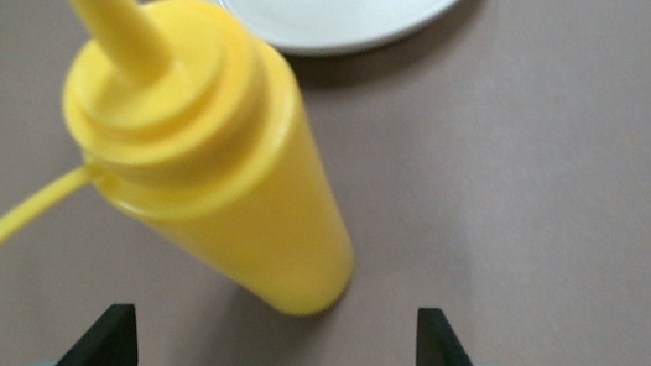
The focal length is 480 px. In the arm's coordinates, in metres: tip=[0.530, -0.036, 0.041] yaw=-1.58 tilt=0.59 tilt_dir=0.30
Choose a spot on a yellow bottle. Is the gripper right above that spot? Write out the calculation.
Yellow bottle: at (224, 193)
Where the gripper would land: (308, 328)
Gap right in the image ~ 0.013 m, after correcting for the viewing angle (in raw pixels, the point is left of the landing spot)
Gap up in the image ~ 0.014 m
Image right, in the arm's axes = (cos(yaw), sin(yaw)) = (cos(-1.58), sin(-1.58)) = (-0.009, -1.000)
Image up, in the arm's axes = (-sin(yaw), cos(yaw)) = (1.000, -0.009)
Move = gap right * image right + gap up * image up = 0.013 * (-0.009, -1.000) + 0.014 * (1.000, -0.009) = (0.014, -0.013) m
New position = tip + move = (0.530, -0.036) + (0.014, -0.013) = (0.544, -0.049) m
Distance to move = sqrt(0.014**2 + (-0.013)**2) = 0.019 m
Lined up (within 0.02 m)? 0.019 < 0.02, so yes
